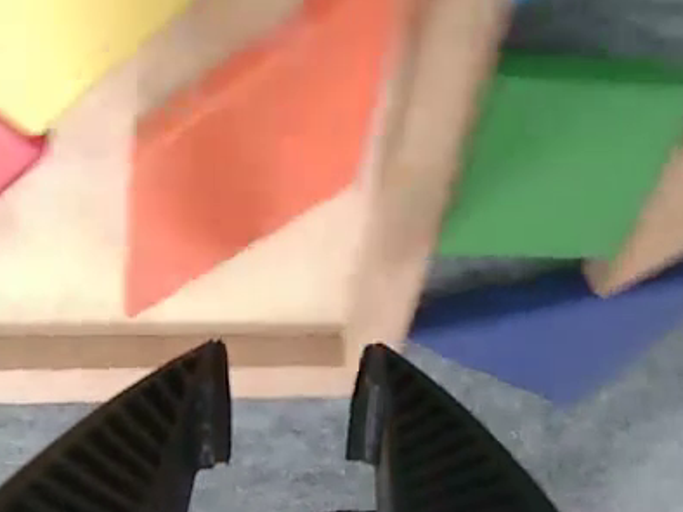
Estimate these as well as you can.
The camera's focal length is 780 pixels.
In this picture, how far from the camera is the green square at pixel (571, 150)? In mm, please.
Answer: 128 millimetres
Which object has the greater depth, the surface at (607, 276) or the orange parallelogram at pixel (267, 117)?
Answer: The surface at (607, 276)
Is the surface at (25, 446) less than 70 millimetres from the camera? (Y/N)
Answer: N
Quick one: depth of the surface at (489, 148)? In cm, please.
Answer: 12.6 centimetres
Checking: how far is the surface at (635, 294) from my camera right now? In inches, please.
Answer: 6.1 inches
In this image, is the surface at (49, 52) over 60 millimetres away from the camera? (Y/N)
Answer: Y
